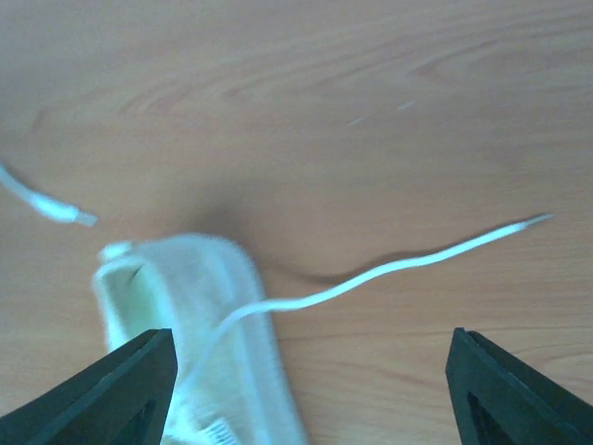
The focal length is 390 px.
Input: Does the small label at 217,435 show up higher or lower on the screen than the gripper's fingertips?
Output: lower
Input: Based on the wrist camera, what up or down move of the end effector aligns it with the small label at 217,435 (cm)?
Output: down 11.3 cm
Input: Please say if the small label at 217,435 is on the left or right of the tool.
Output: left
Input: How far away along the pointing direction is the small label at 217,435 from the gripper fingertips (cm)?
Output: approximately 5.3 cm
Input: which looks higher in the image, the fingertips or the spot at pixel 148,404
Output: the fingertips
